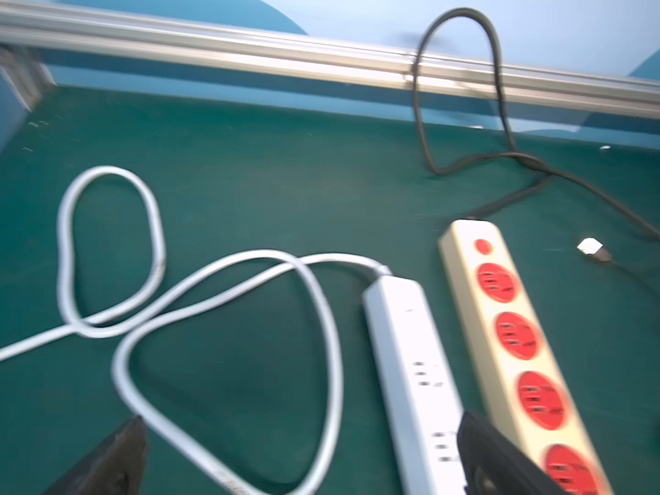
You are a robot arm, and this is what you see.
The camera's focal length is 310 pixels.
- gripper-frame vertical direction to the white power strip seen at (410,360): Down
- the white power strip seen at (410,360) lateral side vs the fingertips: Right
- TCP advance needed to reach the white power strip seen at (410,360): 0.09 meters
